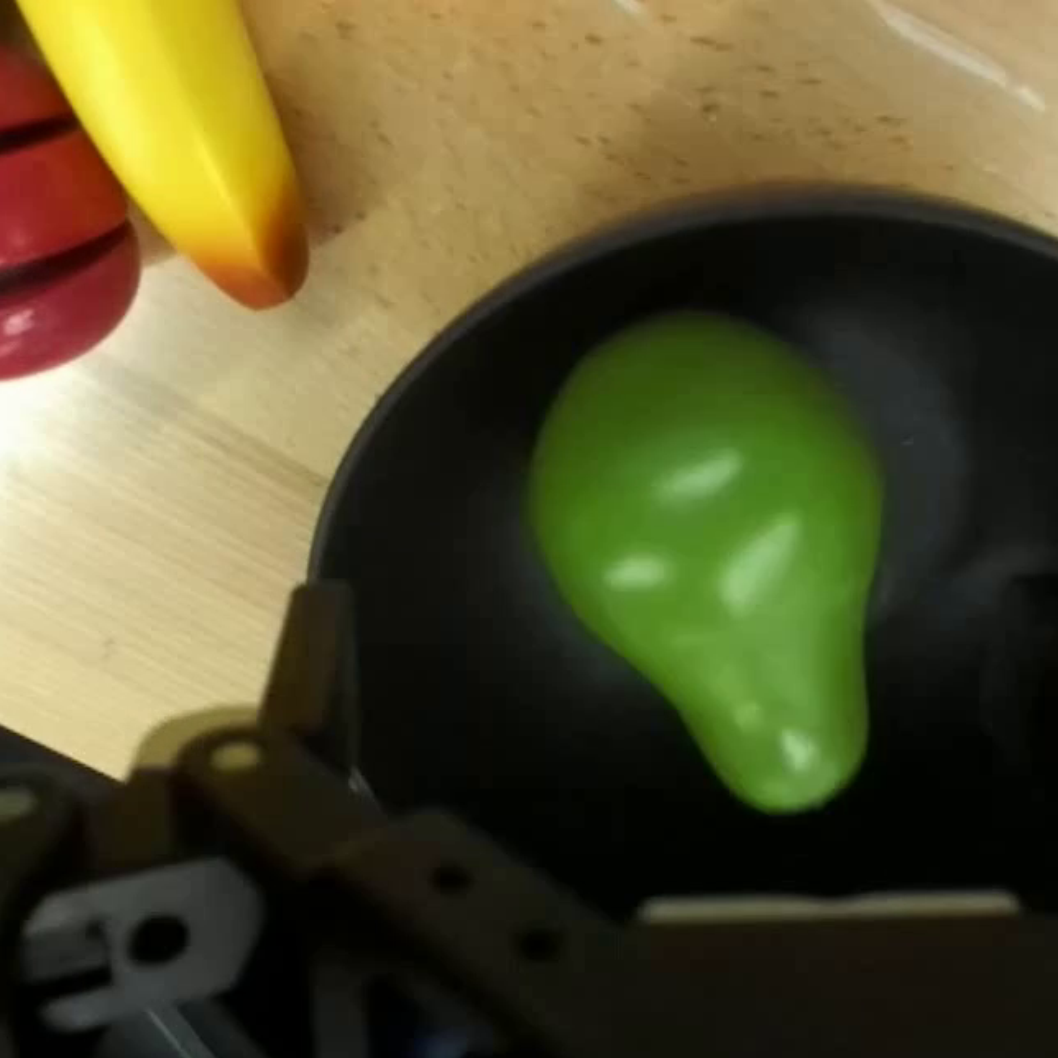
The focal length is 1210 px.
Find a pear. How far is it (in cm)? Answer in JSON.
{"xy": [705, 477], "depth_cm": 20.1}
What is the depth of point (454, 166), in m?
0.242
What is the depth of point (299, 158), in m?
0.246
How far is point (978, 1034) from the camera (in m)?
0.082
